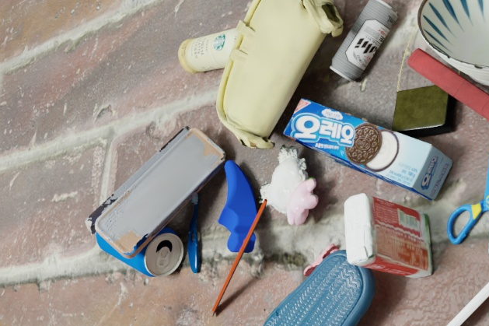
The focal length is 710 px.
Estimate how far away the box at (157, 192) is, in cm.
107.5
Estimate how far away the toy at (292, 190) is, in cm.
95.0
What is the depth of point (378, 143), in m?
0.854
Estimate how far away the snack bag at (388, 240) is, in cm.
79.3
